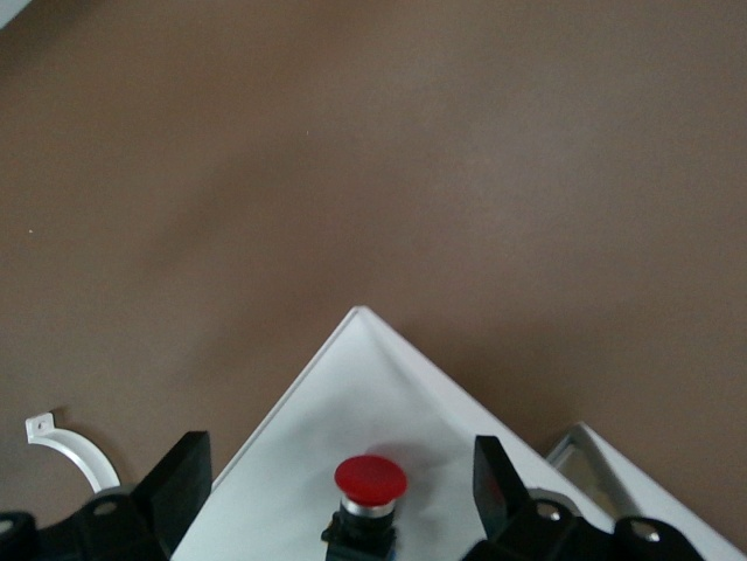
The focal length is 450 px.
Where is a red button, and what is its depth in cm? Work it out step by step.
Position in the image: (369, 479)
Opposite edges: (335, 480), (406, 480)
Size in pixels = 406 − 335 = 71 px
Actual size ≈ 3.8 cm
Depth = focal length × actual size / size in pixels = 450 × 3.8 / 71 = 24.1 cm
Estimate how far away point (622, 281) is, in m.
0.359
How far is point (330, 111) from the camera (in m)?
0.404
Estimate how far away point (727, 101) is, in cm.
33.7
